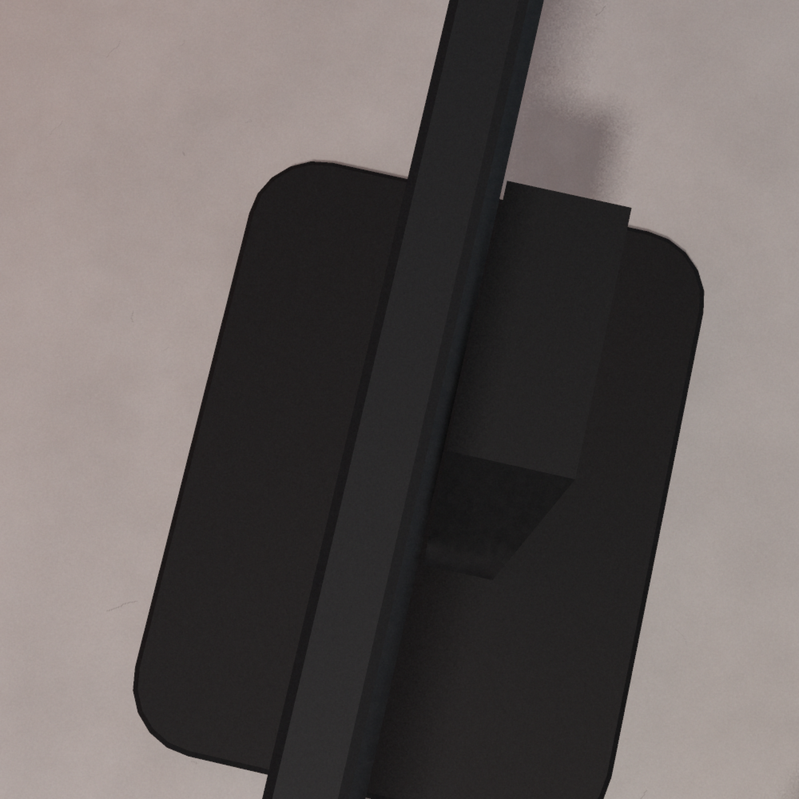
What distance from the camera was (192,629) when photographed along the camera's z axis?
1.886 ft

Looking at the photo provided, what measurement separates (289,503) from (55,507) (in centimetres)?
8.6

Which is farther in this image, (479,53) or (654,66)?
(654,66)

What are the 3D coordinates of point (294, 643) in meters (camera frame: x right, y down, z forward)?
(-0.037, 0.085, 0.574)

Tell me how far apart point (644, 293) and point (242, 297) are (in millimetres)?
146

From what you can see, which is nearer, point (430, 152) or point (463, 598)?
point (430, 152)

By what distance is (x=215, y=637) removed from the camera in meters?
0.57

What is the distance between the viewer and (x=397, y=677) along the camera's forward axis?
57.2 cm

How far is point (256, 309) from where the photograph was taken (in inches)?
23.45

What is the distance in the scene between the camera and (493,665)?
0.57 m

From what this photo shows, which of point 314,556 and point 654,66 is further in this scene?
point 654,66

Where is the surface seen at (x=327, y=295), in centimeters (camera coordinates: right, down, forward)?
(-2.6, -3.8, 59.7)

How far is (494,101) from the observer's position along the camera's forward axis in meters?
0.17

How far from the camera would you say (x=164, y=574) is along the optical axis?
22.77 inches

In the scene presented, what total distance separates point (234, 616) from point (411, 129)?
0.19 meters

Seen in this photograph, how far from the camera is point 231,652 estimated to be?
574mm
